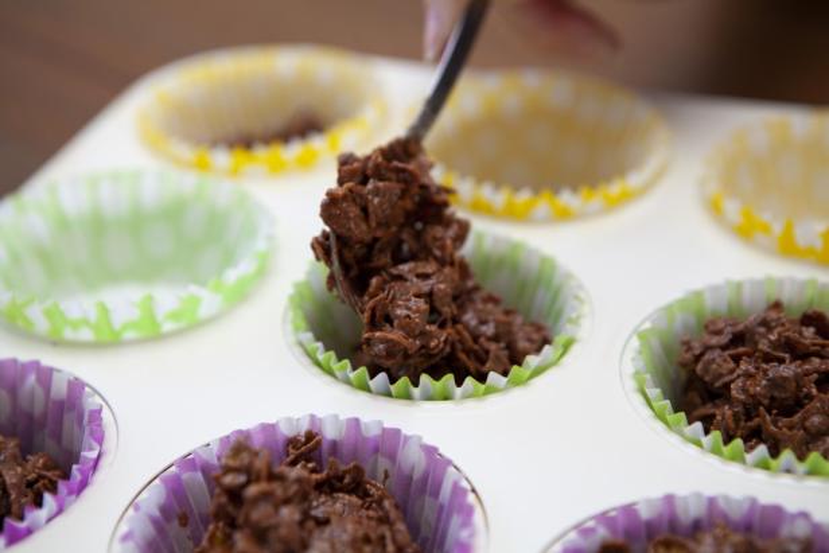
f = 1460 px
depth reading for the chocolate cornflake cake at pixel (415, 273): 32.0 centimeters
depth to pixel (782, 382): 29.7 centimeters
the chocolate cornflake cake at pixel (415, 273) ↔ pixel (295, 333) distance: 3.0 centimeters
